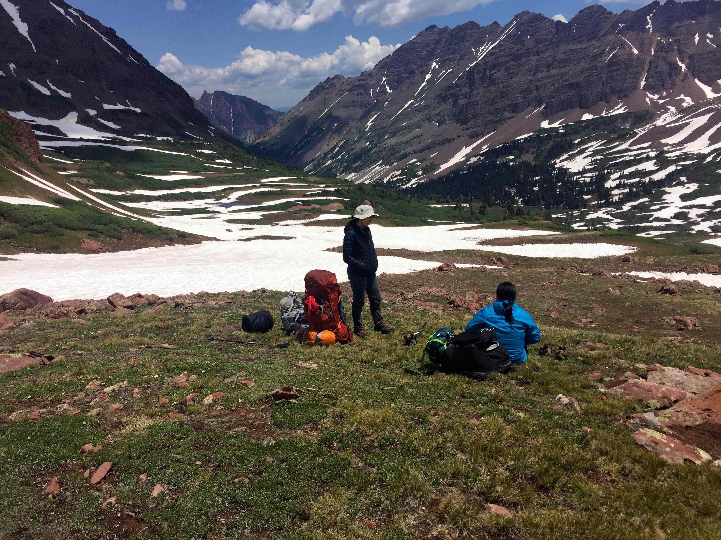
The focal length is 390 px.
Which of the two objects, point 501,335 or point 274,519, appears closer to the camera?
point 274,519

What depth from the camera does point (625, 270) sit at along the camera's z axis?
33062mm

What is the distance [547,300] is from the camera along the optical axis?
22062 mm

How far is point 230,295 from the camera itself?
68.8 feet

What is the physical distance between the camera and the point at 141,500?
5590 millimetres

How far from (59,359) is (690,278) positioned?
126 ft

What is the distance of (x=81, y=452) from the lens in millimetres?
6652

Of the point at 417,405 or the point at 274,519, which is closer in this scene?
the point at 274,519

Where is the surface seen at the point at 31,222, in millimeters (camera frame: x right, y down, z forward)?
(-27725, -3974, 32750)

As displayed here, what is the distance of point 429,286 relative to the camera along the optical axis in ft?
81.7

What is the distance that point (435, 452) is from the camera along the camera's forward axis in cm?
647

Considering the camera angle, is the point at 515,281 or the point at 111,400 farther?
the point at 515,281

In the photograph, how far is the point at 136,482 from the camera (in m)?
5.91

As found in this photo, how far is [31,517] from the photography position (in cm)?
515

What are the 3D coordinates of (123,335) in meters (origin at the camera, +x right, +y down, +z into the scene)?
(-8.33, 2.32, 13.67)

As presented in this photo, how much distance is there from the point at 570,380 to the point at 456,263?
2683cm

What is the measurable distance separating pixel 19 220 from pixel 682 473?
142 ft

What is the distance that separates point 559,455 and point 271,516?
4512mm

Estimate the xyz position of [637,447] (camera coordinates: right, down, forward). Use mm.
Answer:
(4591, 2934, 6434)

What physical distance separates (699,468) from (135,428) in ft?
31.2

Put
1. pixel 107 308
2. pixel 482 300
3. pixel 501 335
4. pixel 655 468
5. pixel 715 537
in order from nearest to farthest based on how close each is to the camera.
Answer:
1. pixel 715 537
2. pixel 655 468
3. pixel 501 335
4. pixel 107 308
5. pixel 482 300

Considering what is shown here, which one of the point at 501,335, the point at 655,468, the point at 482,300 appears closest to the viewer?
the point at 655,468

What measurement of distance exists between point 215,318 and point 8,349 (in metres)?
6.42
